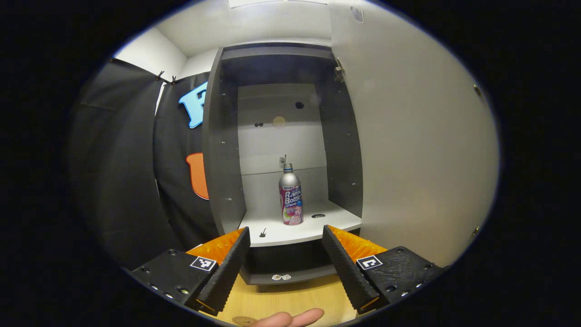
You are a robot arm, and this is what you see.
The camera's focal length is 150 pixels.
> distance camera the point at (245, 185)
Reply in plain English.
The point at (245, 185) sits about 0.510 m away.
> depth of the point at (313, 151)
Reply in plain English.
About 0.568 m.
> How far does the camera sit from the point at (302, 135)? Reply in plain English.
Somewhere near 0.562 m.
